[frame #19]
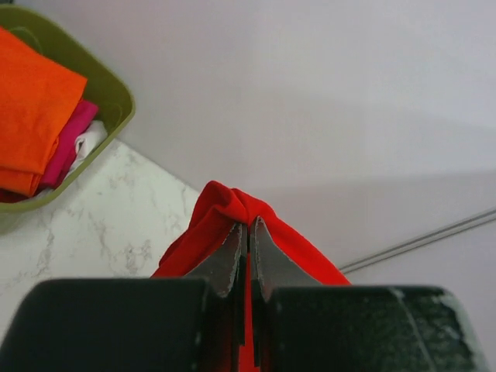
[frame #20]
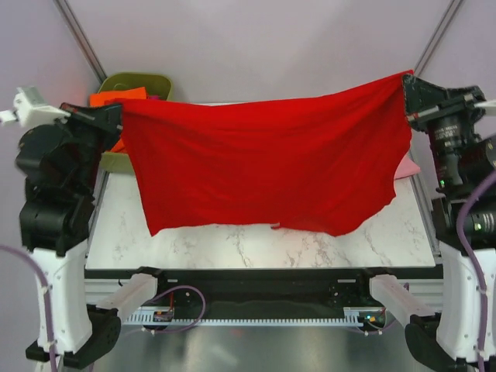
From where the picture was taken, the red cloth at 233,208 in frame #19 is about 14.3 cm away.
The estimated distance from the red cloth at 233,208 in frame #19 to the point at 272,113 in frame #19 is 58.6 cm.
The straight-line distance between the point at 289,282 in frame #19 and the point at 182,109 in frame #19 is 68.4 cm.
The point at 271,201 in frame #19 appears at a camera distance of 91.8 cm.
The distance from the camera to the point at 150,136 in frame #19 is 76.7 cm.
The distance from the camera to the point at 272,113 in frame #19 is 69.7 cm.
